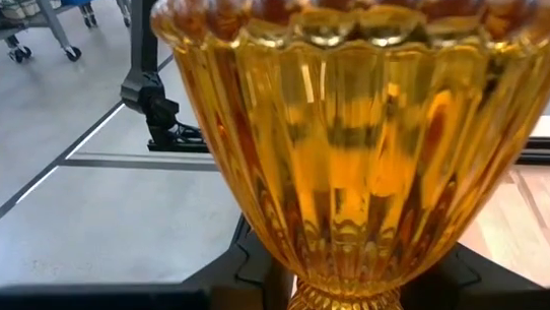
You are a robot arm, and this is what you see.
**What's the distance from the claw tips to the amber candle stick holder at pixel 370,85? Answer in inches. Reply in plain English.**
The gap from the gripper tips to the amber candle stick holder at pixel 370,85 is around 2.5 in.

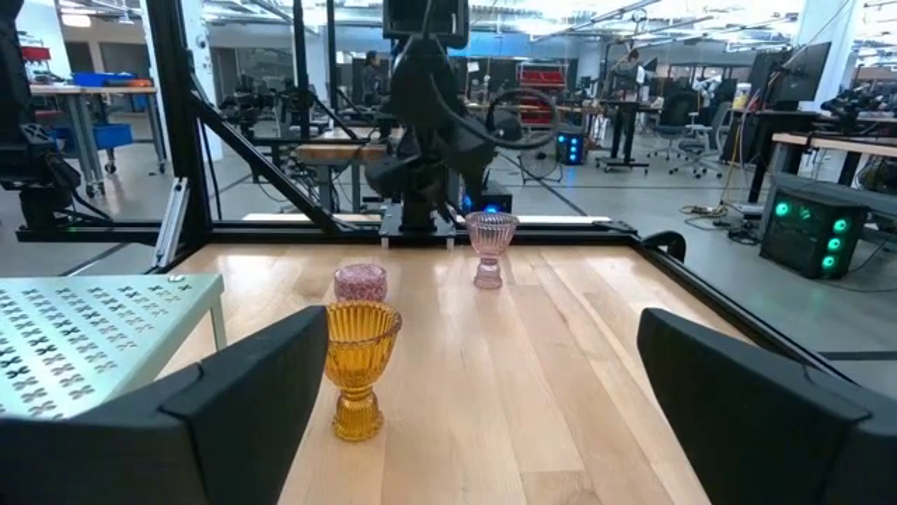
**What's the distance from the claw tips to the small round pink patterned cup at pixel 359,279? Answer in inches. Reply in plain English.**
The gap from the gripper tips to the small round pink patterned cup at pixel 359,279 is around 16.9 in.

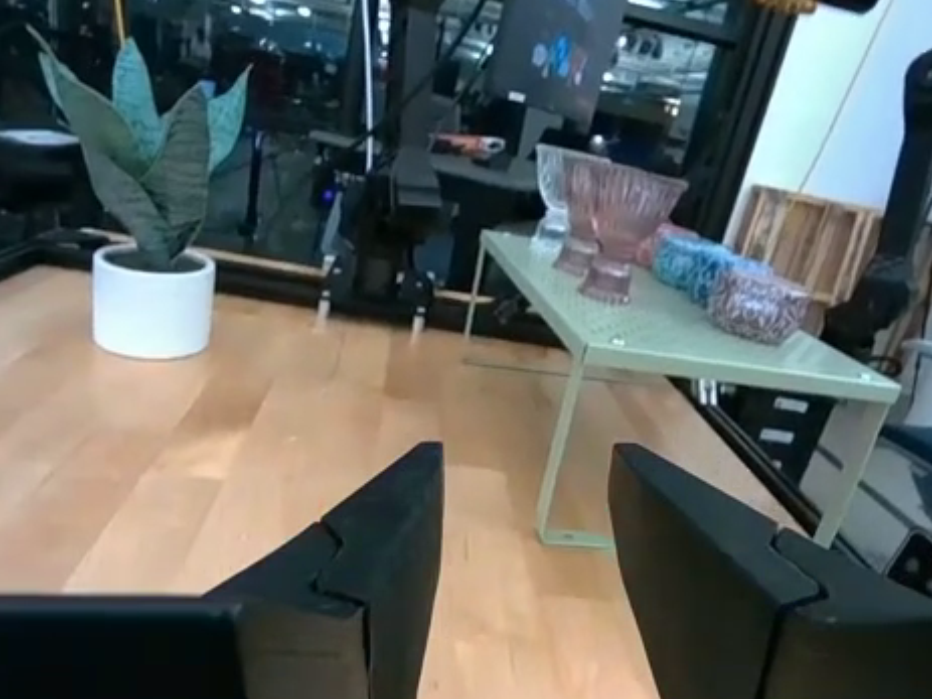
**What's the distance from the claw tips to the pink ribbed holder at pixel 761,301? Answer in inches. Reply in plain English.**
The gap from the gripper tips to the pink ribbed holder at pixel 761,301 is around 14.7 in.

